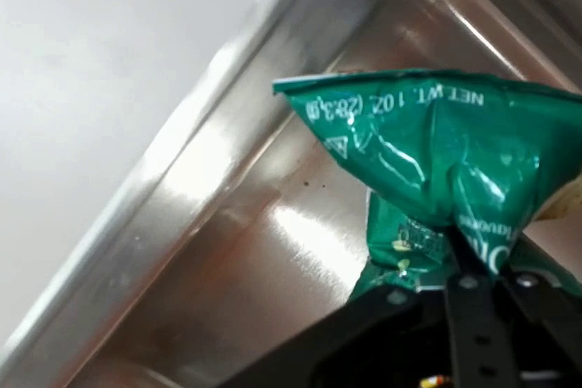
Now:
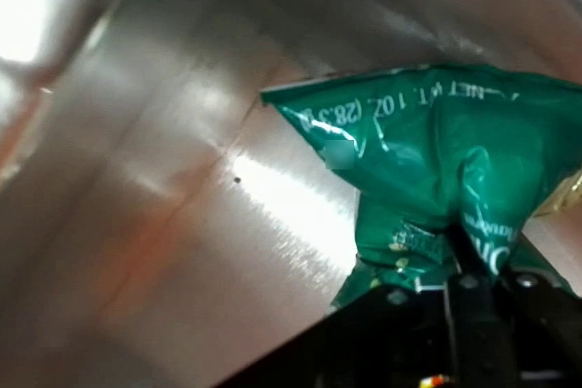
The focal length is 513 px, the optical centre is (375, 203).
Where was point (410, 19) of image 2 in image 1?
hidden
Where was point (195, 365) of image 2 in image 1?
[267, 311]
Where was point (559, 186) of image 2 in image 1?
on the gripper
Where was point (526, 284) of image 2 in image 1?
on the gripper
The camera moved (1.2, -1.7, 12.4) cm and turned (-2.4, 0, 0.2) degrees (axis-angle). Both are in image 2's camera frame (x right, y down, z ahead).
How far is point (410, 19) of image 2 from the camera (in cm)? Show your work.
In image 1: hidden, so can't triangulate
Depth by eye: about 17.4 cm
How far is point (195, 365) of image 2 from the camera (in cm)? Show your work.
In image 1: (267, 311)
Lens distortion: small
Corrected for the turn = (267, 311) rotated by (2.4, 0, -0.2) degrees = (268, 289)
Parallax in y = 289 - 365 = -76 px
Pixels from centre = 289 - 203 = 86 px
Depth = (focal length * move down - pixels from centre * move ahead) / parallax = (513 * (-1.7) - 86 * 12.4) / (-76) = (-872.1 - 1066.4) / (-76) = -1938.5 / (-76) = 25.5 cm
